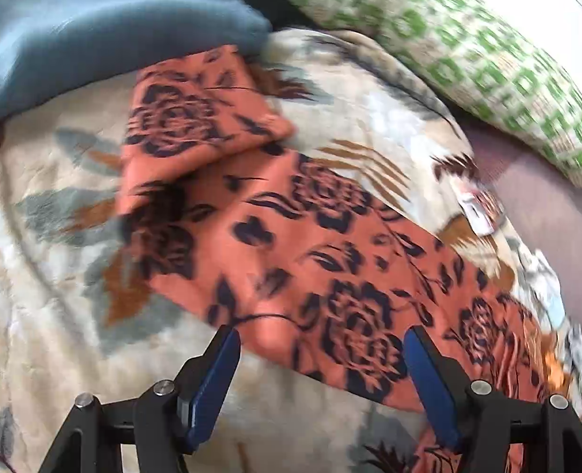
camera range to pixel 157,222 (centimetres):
13.0
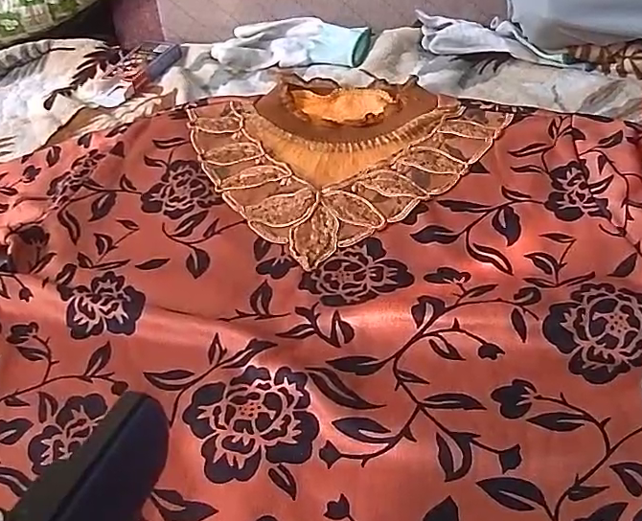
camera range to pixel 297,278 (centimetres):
39.4
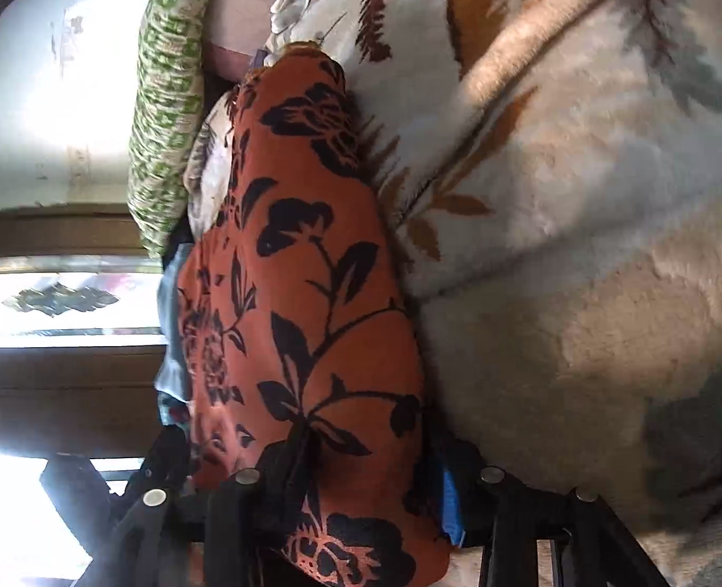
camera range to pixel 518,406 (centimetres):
8.6
